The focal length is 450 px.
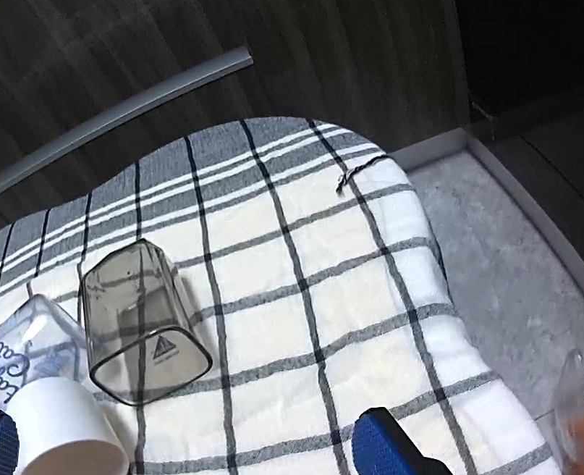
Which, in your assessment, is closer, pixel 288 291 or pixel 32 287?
pixel 288 291

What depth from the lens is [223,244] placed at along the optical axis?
35.1cm

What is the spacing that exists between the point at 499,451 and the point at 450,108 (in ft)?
2.775

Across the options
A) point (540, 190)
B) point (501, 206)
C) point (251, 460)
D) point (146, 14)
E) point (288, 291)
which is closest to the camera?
point (251, 460)

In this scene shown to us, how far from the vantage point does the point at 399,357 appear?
0.822 feet

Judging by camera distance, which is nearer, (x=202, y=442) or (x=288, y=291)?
(x=202, y=442)

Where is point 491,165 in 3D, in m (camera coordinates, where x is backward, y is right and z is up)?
(-0.916, 0.450, 0.167)

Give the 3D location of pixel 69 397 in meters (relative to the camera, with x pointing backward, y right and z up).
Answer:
(-0.226, -0.129, -0.094)

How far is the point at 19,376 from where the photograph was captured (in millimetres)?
234

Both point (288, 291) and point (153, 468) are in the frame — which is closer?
point (153, 468)

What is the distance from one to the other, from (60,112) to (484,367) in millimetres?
749

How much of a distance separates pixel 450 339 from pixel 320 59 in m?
0.644

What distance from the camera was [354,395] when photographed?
0.242 m

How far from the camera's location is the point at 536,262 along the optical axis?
824mm

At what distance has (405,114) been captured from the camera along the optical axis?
35.03 inches

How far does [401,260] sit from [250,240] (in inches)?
4.66

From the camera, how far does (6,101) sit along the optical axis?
2.077 ft

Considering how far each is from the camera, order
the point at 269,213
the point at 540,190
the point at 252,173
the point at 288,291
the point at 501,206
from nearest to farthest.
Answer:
1. the point at 288,291
2. the point at 269,213
3. the point at 252,173
4. the point at 540,190
5. the point at 501,206

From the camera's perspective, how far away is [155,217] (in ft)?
1.297

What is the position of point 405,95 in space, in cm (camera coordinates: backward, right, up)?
(-86.0, 24.1, 28.8)

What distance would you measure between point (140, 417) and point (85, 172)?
649 millimetres

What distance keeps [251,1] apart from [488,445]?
69.7 centimetres

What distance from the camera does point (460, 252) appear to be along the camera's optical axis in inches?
35.11
